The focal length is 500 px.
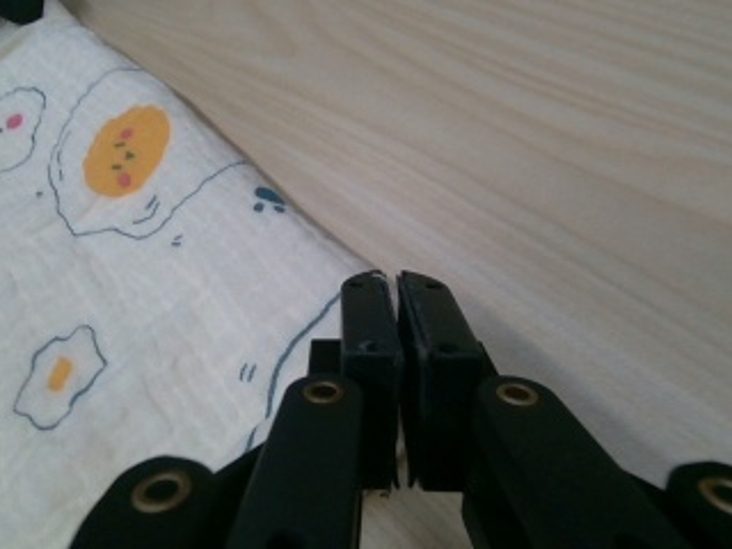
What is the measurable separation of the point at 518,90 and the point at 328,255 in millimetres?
84

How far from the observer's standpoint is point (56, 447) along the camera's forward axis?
118 mm

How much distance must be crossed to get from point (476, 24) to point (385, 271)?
0.103 metres

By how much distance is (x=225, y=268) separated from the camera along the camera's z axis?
0.138 m

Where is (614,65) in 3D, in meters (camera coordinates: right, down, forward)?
(0.076, -0.064, 0.156)

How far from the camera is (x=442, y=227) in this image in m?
0.140

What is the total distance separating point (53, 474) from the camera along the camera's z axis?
11.2cm

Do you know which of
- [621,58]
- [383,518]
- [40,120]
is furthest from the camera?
[40,120]

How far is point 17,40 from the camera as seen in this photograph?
22.8cm

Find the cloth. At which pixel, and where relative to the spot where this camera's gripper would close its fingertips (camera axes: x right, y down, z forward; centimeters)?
[28,284], offset (-11.7, -0.3, 4.9)

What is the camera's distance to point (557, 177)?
14.1 cm

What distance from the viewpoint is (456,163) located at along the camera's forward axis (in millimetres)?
150

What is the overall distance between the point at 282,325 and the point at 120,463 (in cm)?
4.7

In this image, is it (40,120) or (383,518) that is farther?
(40,120)

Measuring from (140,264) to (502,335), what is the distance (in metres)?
0.110

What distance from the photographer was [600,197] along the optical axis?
0.135 m

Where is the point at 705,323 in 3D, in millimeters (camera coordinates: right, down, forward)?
(76, 11, 114)

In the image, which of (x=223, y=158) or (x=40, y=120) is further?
(x=40, y=120)
